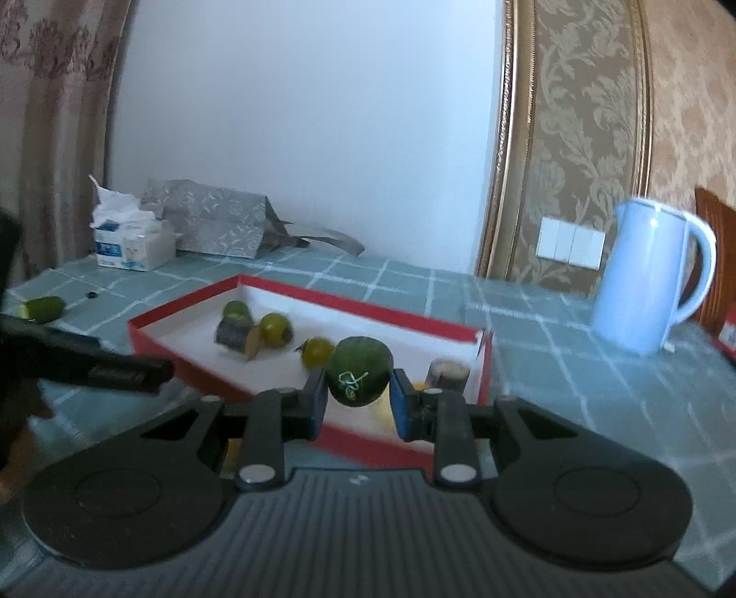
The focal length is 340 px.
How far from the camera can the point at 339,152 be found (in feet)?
2.601

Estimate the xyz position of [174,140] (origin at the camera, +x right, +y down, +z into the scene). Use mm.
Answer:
(-565, -466, 866)

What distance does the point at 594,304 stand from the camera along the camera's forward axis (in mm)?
481

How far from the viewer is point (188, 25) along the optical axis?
73.5 centimetres

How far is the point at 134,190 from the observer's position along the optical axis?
94.5 centimetres

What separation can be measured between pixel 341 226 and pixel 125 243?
0.518 meters

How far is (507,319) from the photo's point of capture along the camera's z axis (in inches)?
18.55

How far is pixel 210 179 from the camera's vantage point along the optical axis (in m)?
0.881

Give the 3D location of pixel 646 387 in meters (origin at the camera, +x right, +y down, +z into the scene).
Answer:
(0.363, 0.119, 0.307)

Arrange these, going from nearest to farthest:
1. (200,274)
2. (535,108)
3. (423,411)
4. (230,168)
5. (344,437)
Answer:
(423,411), (344,437), (200,274), (535,108), (230,168)

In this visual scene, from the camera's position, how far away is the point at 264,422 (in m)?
0.076

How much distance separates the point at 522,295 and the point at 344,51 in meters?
0.707

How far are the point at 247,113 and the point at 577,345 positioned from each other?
2.997 feet

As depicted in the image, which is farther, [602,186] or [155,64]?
[155,64]

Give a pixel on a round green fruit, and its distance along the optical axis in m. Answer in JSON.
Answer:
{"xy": [359, 377], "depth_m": 0.125}

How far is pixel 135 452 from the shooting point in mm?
54

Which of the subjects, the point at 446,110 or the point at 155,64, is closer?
the point at 446,110

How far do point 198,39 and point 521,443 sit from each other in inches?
46.53
